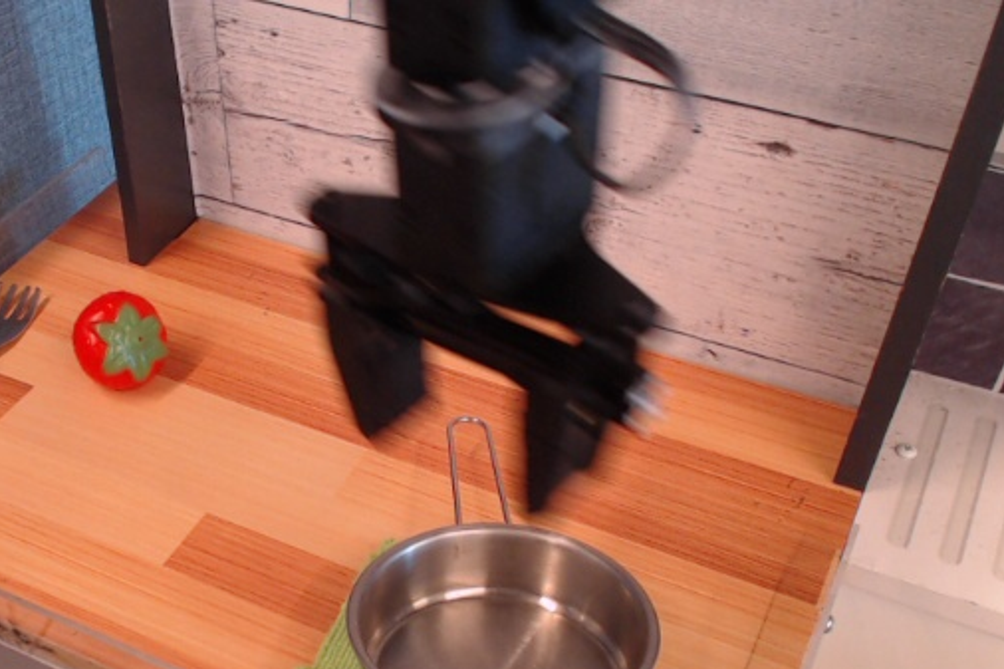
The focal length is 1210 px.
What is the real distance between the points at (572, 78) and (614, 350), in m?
0.062
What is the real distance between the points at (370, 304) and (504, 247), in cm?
5.1
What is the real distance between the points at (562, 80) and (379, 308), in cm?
8.0
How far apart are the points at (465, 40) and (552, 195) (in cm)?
5.1
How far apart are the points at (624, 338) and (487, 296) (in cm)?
3.4
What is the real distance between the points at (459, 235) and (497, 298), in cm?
1.7
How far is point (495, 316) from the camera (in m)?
0.304
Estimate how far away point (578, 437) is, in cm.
28.6
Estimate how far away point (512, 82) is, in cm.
25.1
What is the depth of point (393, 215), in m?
0.308
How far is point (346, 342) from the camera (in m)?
0.322
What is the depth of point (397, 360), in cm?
33.6
